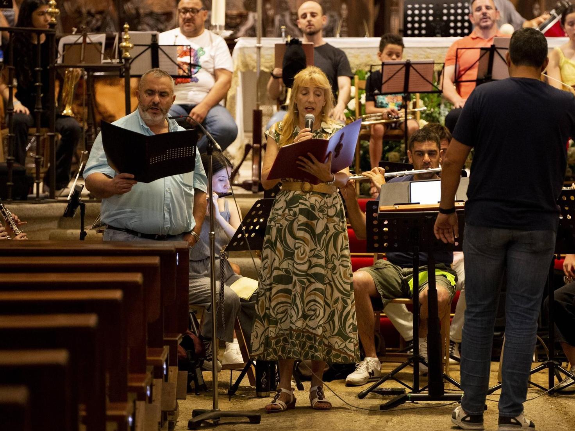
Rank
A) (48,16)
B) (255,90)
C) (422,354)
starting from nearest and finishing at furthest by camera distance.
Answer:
(422,354) → (48,16) → (255,90)

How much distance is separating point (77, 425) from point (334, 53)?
452 inches

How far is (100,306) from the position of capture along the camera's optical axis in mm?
4379

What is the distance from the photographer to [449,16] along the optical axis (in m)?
18.4

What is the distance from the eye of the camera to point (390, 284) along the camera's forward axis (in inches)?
412

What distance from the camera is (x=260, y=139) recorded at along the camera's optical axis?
47.5ft

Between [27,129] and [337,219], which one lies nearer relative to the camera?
[337,219]

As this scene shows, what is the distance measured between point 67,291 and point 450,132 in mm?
8352

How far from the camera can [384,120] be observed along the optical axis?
14.8m

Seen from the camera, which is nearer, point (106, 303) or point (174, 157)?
point (106, 303)

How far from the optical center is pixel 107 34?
59.2ft

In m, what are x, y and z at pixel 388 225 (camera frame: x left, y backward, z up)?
(-0.49, -8.85, -0.05)

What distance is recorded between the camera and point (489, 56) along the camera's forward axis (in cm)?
1423

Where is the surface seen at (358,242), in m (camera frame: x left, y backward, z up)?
(-0.49, -12.66, -0.19)

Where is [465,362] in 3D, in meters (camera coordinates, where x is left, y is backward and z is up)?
(-0.74, -7.56, -0.61)

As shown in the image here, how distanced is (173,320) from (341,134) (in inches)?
44.0

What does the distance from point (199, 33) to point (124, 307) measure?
10166mm

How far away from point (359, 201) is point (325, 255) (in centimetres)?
434

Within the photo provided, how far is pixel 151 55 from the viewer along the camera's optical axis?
45.8 ft

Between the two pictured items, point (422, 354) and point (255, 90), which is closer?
point (422, 354)

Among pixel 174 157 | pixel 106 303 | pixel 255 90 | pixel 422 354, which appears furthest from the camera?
pixel 255 90

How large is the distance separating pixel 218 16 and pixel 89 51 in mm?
3030

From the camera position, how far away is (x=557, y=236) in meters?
9.12
